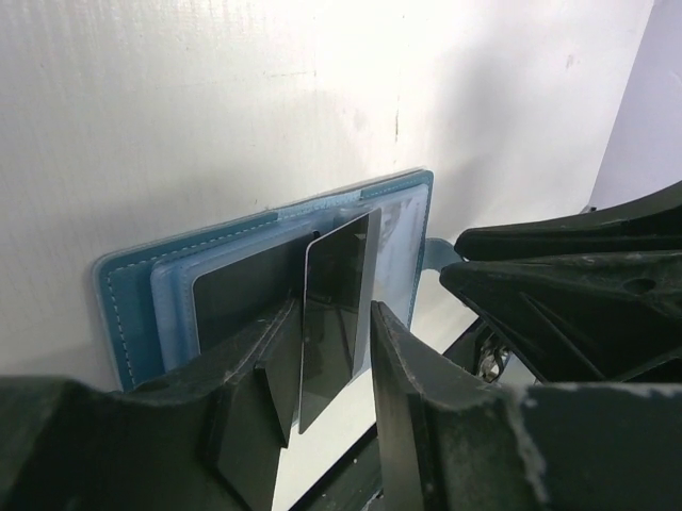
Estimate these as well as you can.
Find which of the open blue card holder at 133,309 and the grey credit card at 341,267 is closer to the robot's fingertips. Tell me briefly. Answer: The grey credit card is the closer one.
